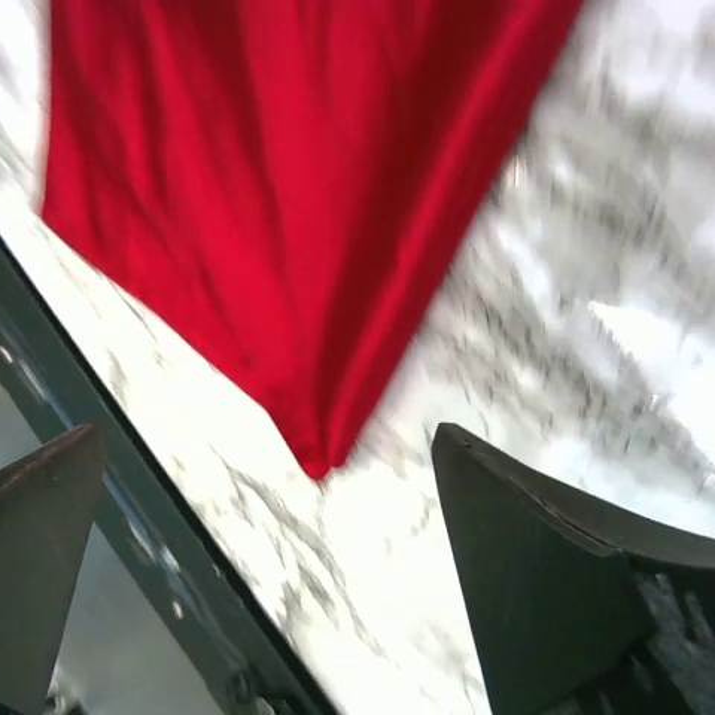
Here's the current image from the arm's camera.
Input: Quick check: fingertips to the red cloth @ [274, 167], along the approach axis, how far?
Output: 12.4 cm
